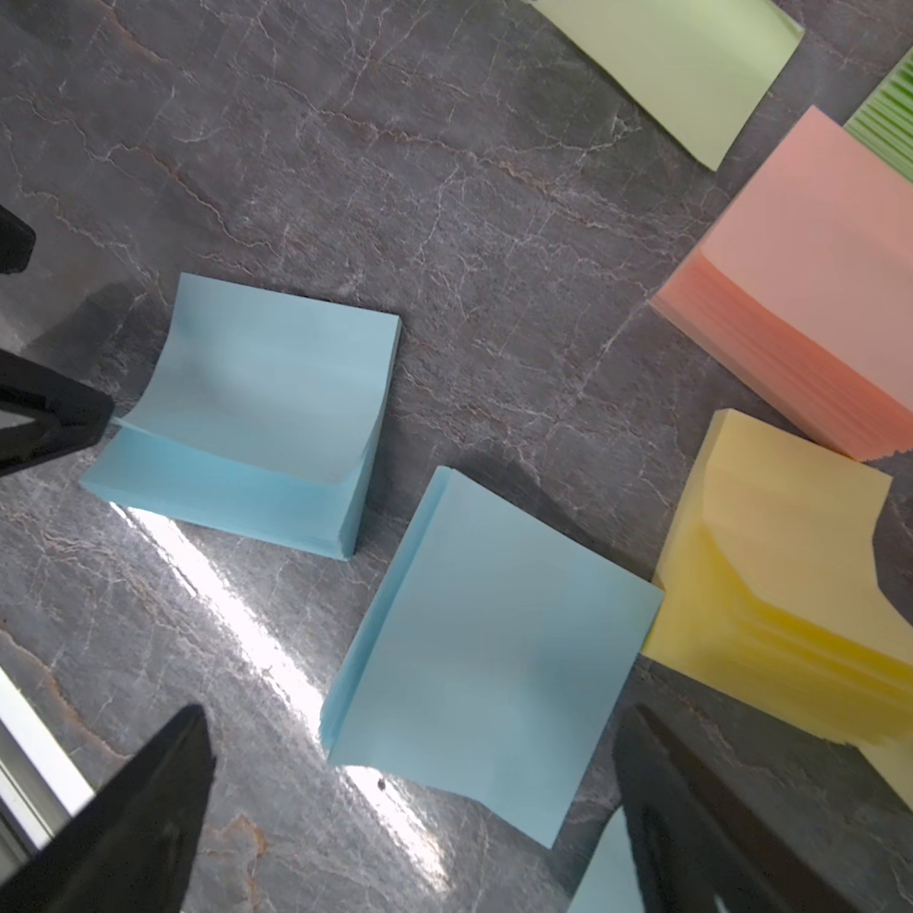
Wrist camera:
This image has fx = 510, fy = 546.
find the forward offset of the blue page at (510, 635) from the fingertips along the tool axis
No need to be exact.
Approx. 5 centimeters.
find the forward offset of the pink page at (830, 239) from the fingertips along the tool axis
No need to be exact.
Approx. 11 centimeters.
find the forward offset of the green page at (693, 55) from the fingertips along the tool axis
No need to be exact.
Approx. 16 centimeters.
Give the two-axis move, ignoring depth, that centers the gripper on the pink page at (830, 239). No need to be exact.
13 centimeters to the right, 7 centimeters up.
To get my fingers lined up with the green page at (693, 55), which way and how far do I move sideways? No need to be exact.
10 centimeters to the right.
image from the wrist: is it up or down to get on the green page at (693, 55)
Up.
